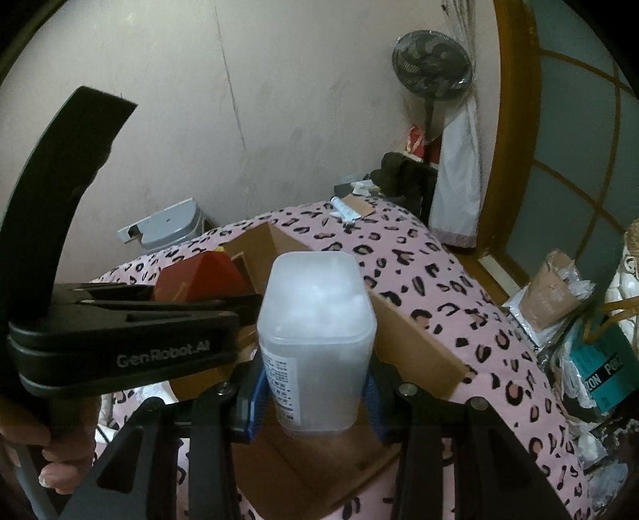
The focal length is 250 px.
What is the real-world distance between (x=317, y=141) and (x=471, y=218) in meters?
0.834

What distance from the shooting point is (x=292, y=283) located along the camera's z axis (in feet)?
0.309

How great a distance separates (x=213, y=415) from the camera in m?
0.062

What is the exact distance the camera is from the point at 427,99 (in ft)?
2.581

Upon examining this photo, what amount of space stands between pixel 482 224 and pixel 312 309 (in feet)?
4.149

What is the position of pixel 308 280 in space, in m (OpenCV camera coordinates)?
(-0.002, 0.001, 0.096)

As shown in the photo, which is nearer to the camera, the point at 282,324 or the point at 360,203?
the point at 282,324

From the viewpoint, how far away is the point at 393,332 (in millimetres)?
165

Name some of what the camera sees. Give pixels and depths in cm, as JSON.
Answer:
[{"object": "frosted plastic container", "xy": [316, 320], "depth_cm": 8.0}]

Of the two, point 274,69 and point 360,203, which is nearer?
point 360,203

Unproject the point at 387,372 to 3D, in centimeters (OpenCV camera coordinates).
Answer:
(2.8, 3.7, 8.8)

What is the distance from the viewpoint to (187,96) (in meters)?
0.742

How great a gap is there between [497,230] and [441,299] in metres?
1.050

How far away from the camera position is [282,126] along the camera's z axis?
0.971 metres

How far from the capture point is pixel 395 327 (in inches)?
6.34

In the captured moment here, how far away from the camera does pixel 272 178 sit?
1135mm

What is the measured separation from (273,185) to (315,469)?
118.3 centimetres

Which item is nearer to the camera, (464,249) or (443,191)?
(443,191)
